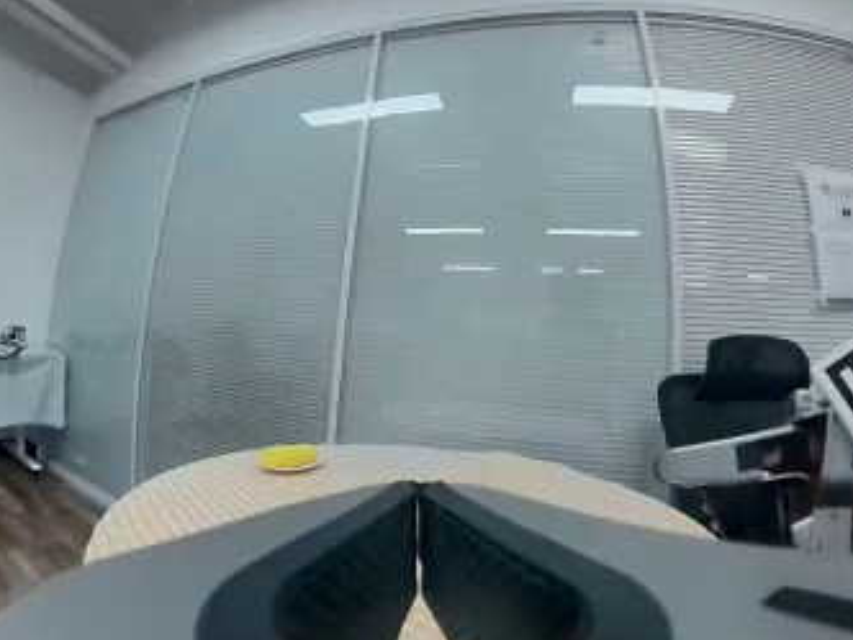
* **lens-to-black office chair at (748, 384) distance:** 796 millimetres
